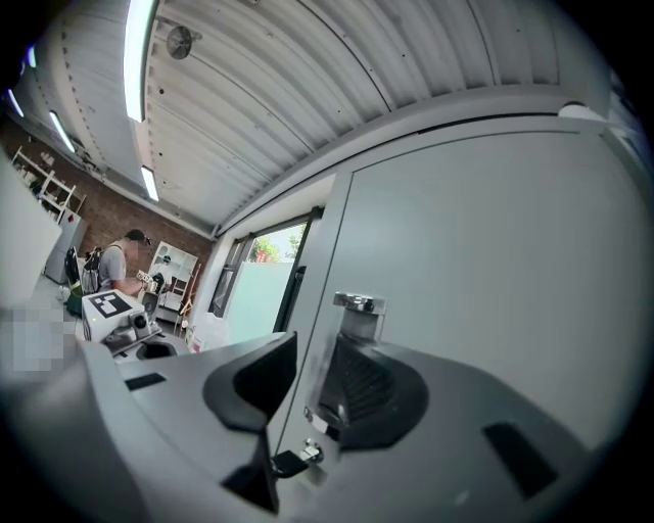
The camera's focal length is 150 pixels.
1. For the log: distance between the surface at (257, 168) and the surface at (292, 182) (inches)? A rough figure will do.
22 inches
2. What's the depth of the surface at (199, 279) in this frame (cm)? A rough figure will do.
340 centimeters
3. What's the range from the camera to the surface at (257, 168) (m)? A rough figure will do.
1.54 meters
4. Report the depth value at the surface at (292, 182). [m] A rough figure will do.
1.40 meters
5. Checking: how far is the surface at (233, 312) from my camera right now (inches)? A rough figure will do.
83 inches
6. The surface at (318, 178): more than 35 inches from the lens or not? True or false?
true
